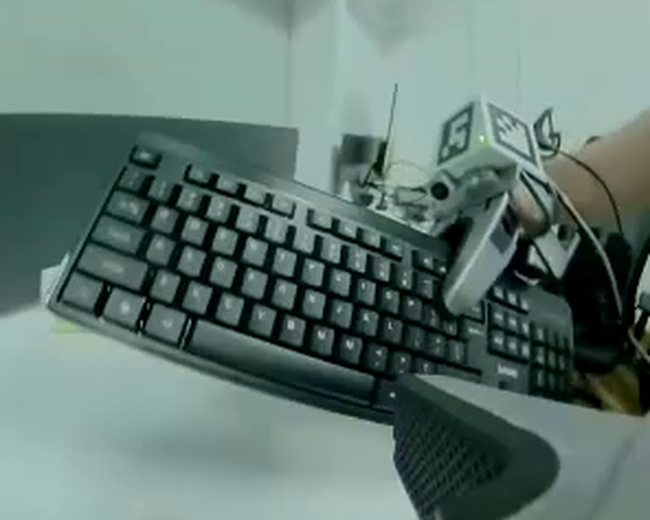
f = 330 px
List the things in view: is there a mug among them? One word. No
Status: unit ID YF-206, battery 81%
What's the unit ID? The unit ID is YF-206.
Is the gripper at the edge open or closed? It looks open
is the spot at (80,174) further away than 20 inches from cam
(Y/N) N
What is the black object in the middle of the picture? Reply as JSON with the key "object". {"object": "keyboard"}
Need to know the nearer one: the spot at (339,75) or the keyboard at (308,288). the keyboard at (308,288)
how far apart the spot at (339,242) and the keyboard at (308,288) 1.8 inches
From where this photo was taken, how far away is the spot at (418,365)? 8.6 inches
